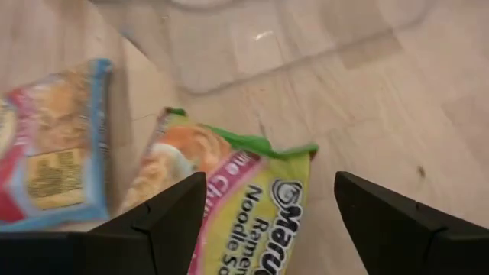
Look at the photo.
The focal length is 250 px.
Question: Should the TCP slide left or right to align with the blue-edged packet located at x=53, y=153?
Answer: Left

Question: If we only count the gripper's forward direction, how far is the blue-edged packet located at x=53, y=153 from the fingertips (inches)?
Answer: Approx. 2.7 inches

